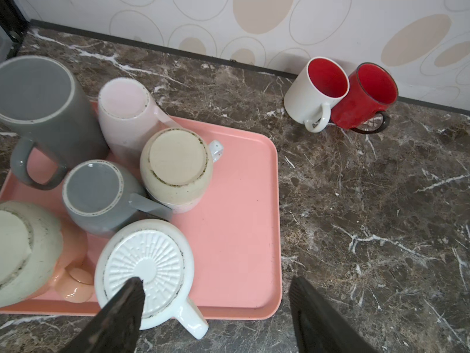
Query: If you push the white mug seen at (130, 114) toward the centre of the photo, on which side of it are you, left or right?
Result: Left
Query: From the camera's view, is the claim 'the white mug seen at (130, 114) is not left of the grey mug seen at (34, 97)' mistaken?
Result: No
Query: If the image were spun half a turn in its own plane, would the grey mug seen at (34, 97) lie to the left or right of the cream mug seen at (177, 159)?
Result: Right
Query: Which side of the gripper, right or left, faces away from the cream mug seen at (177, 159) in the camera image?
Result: Right
